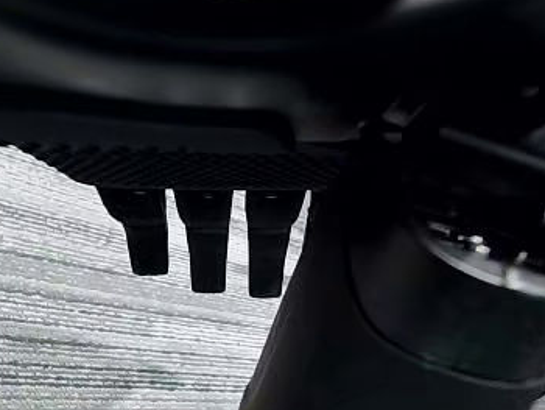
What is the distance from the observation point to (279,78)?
0.174 feet

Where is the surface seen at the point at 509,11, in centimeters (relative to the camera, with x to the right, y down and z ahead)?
(2.2, -1.8, 4.9)

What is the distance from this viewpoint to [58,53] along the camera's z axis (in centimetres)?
5.0

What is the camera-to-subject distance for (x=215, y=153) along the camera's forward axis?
65 mm

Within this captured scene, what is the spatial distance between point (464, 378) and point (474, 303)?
1.0 cm

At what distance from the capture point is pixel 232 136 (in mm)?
59

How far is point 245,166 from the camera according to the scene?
0.07m

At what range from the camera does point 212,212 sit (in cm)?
13.6

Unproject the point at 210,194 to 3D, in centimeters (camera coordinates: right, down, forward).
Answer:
(-1.4, -0.2, 10.8)

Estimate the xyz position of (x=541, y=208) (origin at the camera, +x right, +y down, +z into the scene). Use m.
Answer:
(0.033, 0.001, 0.061)

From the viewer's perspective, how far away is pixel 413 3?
0.159 feet

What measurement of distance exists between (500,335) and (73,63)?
5.5 centimetres

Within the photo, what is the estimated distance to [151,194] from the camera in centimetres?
12.5

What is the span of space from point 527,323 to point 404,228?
0.056ft

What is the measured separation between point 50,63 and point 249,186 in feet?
0.11

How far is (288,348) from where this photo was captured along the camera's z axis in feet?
0.21

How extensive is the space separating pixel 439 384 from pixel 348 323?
0.01 metres
